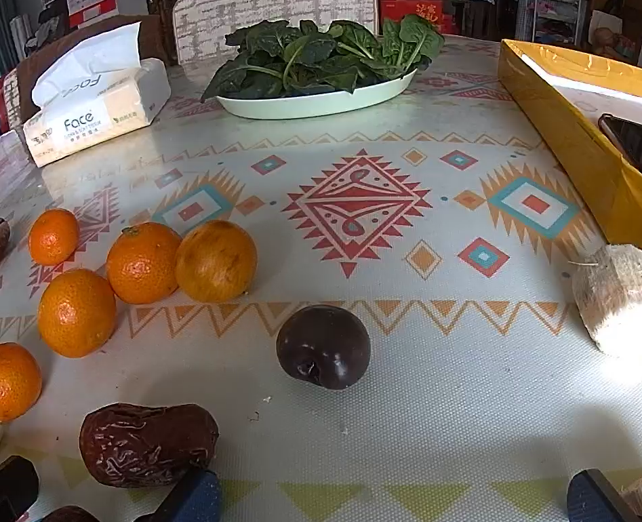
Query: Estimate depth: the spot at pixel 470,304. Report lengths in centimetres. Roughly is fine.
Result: It's about 15 centimetres away.
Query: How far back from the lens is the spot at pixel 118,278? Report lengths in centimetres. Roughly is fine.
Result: It's 16 centimetres away.
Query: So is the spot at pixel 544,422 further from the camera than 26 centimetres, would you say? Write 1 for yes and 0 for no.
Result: 0
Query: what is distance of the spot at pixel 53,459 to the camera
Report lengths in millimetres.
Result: Depth: 124 millimetres.
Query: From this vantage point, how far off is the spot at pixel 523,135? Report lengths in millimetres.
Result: Around 263 millimetres.
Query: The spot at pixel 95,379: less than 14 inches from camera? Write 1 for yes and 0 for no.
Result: 1
